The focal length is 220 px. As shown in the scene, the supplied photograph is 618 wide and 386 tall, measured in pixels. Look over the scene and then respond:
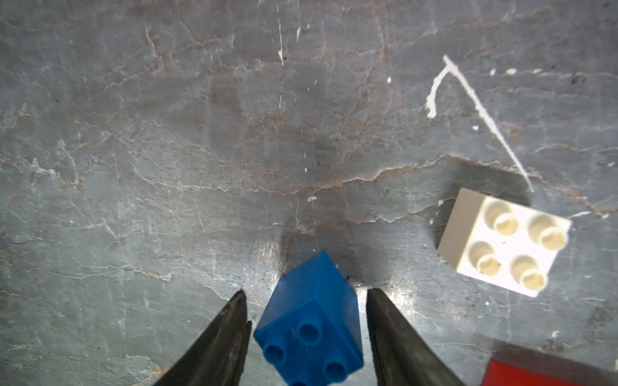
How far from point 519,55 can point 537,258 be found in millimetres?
79

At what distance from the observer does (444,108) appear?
0.10 metres

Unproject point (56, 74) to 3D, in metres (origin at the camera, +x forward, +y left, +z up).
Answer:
(0.127, 0.148, 0.061)

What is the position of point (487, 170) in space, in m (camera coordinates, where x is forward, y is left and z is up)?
(0.099, -0.082, 0.006)

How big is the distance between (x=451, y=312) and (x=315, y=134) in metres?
0.11

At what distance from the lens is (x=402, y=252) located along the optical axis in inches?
4.33

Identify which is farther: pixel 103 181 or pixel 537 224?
pixel 103 181

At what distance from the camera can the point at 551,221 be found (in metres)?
0.08

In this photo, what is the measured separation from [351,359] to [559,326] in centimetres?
11.0

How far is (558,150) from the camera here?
0.308 feet

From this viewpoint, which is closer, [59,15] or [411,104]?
[411,104]

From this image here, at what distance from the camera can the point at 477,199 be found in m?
0.09

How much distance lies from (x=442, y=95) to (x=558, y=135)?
51 millimetres

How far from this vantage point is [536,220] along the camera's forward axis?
3.22 inches

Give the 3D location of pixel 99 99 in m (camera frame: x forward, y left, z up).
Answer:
(0.125, 0.121, 0.046)

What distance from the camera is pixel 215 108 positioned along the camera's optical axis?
11.5 cm

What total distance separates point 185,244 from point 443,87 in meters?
0.16

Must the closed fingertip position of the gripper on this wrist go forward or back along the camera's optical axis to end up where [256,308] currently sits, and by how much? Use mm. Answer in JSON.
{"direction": "forward", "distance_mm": 32}

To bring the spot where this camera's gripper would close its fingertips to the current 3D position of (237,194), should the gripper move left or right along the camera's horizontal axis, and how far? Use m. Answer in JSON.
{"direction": "left", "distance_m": 0.040}

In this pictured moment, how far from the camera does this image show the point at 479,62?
9.4 cm

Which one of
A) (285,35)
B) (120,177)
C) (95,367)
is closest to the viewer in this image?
(285,35)

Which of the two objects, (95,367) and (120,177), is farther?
(95,367)

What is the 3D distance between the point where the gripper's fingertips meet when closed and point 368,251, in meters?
0.04

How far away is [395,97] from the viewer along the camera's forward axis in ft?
0.33

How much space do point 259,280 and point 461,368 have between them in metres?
0.12

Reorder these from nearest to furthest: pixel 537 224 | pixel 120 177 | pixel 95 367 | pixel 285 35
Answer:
pixel 537 224 → pixel 285 35 → pixel 120 177 → pixel 95 367

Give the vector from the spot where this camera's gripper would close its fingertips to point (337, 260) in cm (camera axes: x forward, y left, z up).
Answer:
(2.1, -1.6, 1.2)
